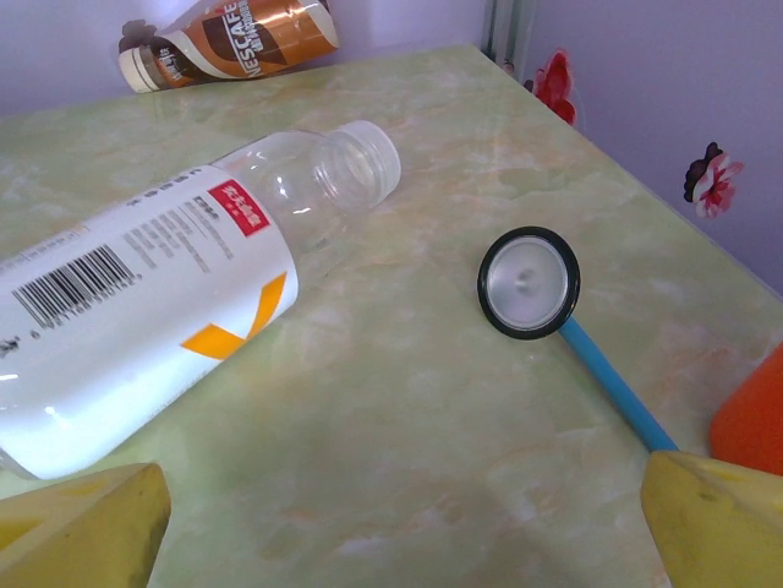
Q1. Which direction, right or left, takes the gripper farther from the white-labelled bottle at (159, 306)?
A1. right

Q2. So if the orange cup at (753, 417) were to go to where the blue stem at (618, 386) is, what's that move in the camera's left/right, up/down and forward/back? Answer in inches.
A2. left 1.2, up 0.2, forward 1.0

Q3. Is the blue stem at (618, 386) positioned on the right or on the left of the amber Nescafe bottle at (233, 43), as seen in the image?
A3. right

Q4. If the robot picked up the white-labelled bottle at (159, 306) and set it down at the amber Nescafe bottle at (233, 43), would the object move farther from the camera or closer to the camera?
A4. farther

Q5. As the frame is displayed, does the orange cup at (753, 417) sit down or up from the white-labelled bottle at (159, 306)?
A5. down

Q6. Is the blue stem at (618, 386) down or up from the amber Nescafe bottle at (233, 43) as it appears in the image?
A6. down

